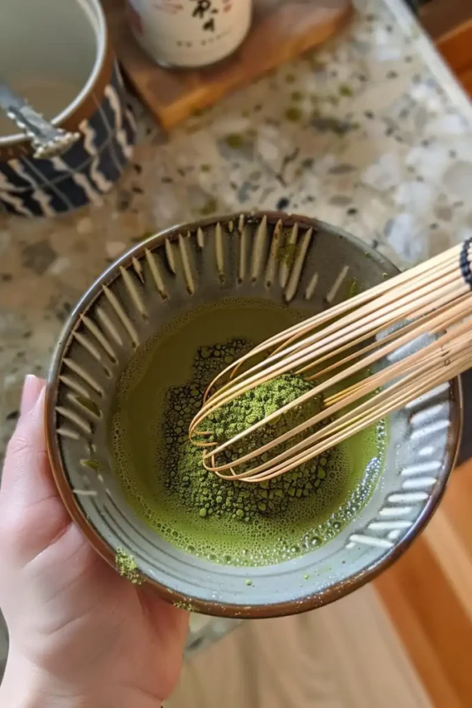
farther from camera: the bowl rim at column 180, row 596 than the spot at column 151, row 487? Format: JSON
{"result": false}
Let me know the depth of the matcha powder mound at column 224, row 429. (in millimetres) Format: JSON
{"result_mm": 354}
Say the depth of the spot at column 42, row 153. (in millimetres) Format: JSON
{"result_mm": 368}
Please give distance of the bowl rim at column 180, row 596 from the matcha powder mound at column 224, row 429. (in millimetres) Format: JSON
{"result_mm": 62}
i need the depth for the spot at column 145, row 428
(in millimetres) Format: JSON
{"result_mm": 374}
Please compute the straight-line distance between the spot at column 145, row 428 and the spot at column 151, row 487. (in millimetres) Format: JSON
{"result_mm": 22}
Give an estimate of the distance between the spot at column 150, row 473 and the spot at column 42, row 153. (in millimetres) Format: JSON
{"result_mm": 116}
